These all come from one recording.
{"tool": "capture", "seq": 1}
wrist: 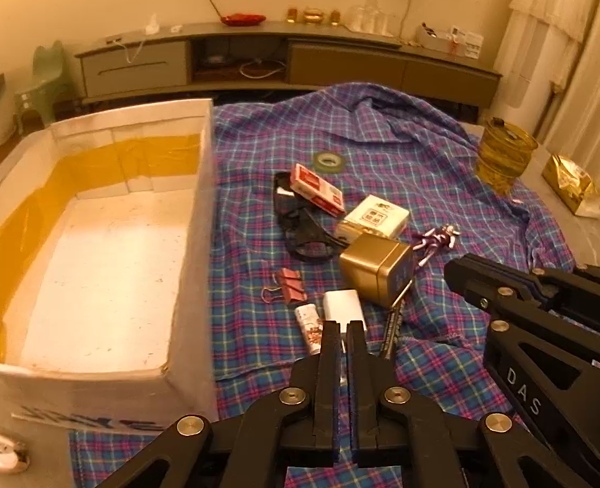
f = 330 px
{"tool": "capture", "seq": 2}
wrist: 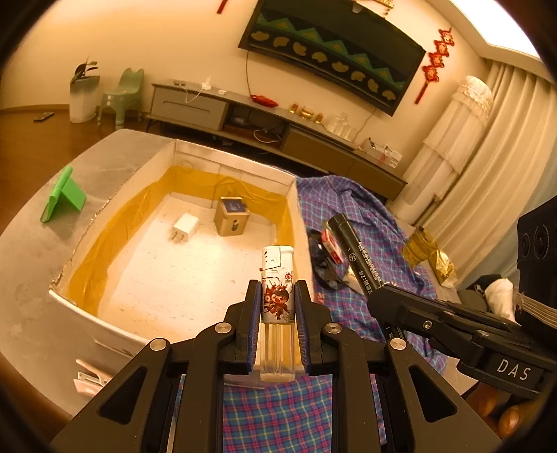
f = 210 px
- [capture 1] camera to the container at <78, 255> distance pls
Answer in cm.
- About 32.1 cm.
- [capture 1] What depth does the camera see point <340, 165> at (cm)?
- About 45.5 cm.
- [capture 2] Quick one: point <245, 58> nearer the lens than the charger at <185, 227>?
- No.
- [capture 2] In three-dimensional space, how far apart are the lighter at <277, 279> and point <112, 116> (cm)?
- About 237.3 cm.
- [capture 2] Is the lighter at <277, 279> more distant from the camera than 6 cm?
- Yes.
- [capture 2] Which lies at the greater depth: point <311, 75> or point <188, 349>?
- Point <311, 75>.
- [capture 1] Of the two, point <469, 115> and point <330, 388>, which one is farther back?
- Point <469, 115>.
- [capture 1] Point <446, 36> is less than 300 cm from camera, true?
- Yes.
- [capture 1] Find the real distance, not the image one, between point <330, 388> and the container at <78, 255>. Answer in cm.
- About 36.2 cm.
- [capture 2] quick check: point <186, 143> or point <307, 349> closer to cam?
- Point <307, 349>.
